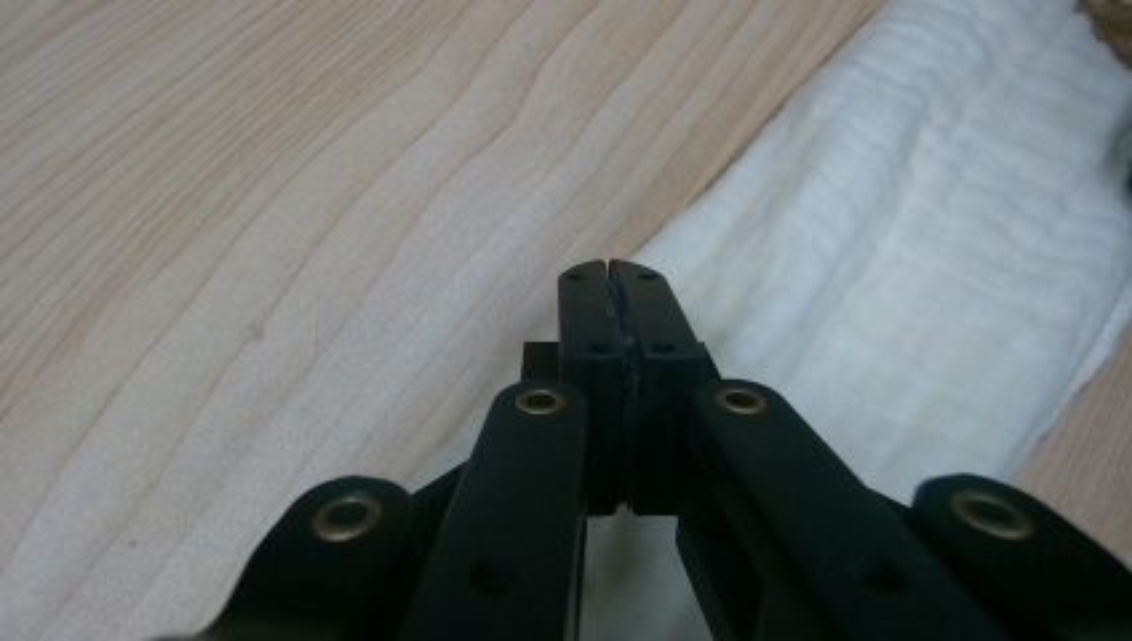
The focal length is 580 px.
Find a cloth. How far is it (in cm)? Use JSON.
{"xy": [906, 292], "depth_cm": 12.1}
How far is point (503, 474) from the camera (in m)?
0.06
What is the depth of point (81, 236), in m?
0.12
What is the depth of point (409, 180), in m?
0.13
